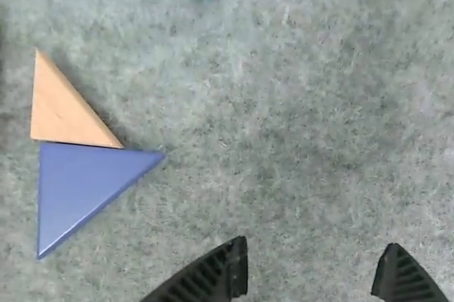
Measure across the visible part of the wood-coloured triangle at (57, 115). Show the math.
True size ≈ 2.5 cm
Edges: (31, 138), (81, 96)
Size in the image = √((81 − 31)² + (138 − 96)²) = 65 px
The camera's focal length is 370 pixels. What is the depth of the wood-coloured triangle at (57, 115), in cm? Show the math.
Distance = focal length × true size ÷ size in the image = 370 × 2.5 ÷ 65 = 14.2 cm
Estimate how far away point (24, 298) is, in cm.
15.9
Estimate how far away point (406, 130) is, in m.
0.176
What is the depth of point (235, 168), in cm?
16.6
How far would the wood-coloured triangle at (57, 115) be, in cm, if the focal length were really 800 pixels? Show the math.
Distance = focal length × true size ÷ size in the image = 800 × 2.5 ÷ 65 = 30.8 cm
